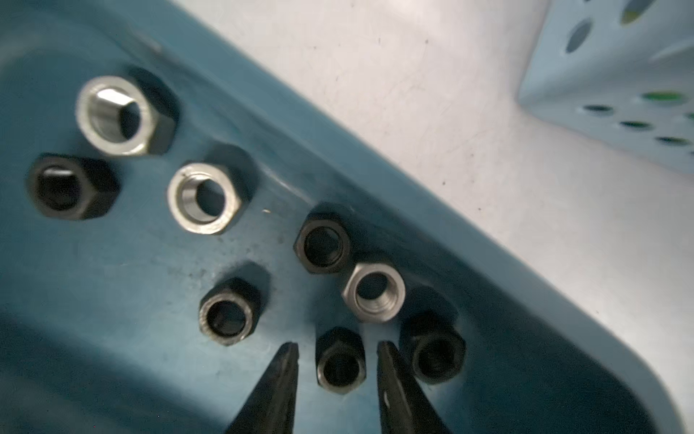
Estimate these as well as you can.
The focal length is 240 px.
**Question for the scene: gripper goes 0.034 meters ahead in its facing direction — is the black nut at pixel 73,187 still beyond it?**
No.

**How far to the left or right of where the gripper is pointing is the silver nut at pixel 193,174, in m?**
Left by 0.051 meters.

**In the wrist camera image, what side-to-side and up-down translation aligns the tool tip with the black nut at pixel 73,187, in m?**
Left by 0.099 meters; up by 0.057 meters.

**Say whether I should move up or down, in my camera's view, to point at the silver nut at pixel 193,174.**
Up.

